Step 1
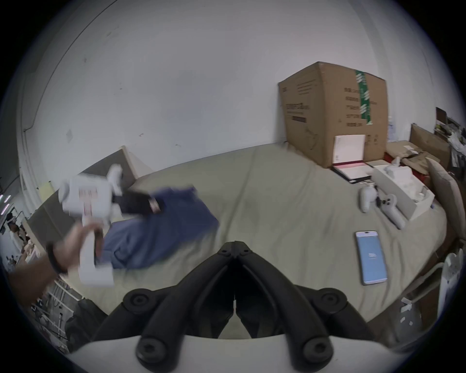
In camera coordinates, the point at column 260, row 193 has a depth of 517 millimetres.
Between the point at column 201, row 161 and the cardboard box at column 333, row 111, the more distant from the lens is the point at column 201, row 161.
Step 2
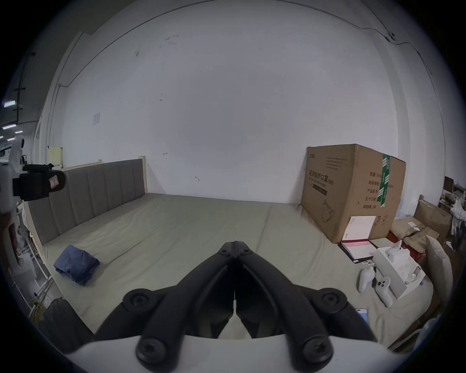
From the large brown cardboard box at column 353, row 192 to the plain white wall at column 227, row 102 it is 1079 millimetres.
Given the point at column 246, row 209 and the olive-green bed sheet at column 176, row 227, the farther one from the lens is the point at column 246, row 209.
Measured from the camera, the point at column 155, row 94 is 1042 millimetres away.
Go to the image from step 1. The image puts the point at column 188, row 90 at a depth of 878 millimetres.
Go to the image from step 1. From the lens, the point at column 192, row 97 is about 910 millimetres away.
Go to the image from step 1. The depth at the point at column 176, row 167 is 1101 millimetres.
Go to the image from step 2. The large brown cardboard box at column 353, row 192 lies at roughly 477 millimetres from the camera.
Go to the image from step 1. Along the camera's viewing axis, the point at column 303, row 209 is 388 millimetres out.
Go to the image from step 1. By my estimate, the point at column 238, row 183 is 620 millimetres from the camera.
